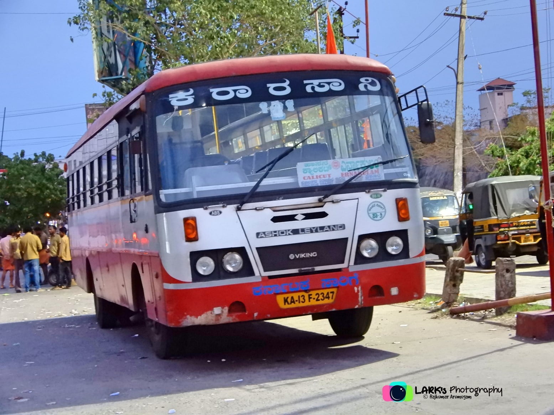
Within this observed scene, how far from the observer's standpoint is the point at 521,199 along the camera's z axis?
20297 millimetres

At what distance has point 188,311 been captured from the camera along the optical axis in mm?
7355

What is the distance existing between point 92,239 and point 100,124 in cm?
203

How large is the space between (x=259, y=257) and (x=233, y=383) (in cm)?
115

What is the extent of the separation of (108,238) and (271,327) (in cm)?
253

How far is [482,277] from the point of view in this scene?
14711mm

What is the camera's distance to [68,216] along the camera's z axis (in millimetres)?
15703

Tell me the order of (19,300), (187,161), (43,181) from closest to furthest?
(187,161)
(19,300)
(43,181)

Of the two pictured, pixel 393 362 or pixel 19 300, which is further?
pixel 19 300

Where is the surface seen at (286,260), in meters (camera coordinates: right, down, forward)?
(0.09, 0.49, 7.49)

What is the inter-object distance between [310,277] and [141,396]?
73.3 inches

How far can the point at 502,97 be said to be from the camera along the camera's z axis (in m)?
54.9

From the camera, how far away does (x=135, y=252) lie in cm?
901

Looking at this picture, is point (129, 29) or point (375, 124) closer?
point (375, 124)

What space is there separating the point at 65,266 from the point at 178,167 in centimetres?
1746

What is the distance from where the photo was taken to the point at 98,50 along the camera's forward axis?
32.2 meters

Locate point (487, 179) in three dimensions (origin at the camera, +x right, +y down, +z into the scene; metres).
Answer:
(5.41, -0.72, 20.92)

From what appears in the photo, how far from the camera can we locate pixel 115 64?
99.8 ft

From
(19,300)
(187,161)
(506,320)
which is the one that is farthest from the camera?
(19,300)

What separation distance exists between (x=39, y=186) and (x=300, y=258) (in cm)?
3593

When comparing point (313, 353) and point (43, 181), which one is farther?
point (43, 181)

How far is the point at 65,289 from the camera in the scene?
77.8 feet

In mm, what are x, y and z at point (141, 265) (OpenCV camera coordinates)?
(-1445, 623, 8703)
